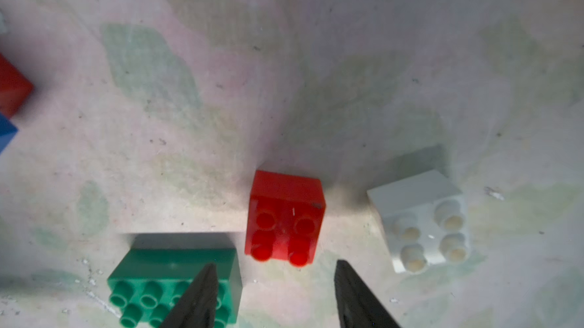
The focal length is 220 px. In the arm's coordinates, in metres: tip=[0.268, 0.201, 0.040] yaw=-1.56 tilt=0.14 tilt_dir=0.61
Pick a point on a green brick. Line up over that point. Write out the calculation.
Green brick: at (152, 275)
Going straight down, the gripper lands at: (272, 262)
Gap right in the image ~ -0.062 m
Gap up in the image ~ -0.019 m
Image right, in the arm's axes = (cos(yaw), sin(yaw)) = (cos(-1.56), sin(-1.56)) = (0.011, -1.000)
Image up, in the arm's axes = (-sin(yaw), cos(yaw)) = (1.000, 0.011)
Move = gap right * image right + gap up * image up = -0.062 * (0.011, -1.000) + (-0.019) * (1.000, 0.011) = (-0.020, 0.062) m
Goal = tip + move = (0.268, 0.201) + (-0.020, 0.062) = (0.248, 0.263) m
Distance to move = sqrt((-0.020)**2 + 0.062**2) = 0.065 m
Lined up to begin with (within 0.02 m)? 0.065 >= 0.02, so no
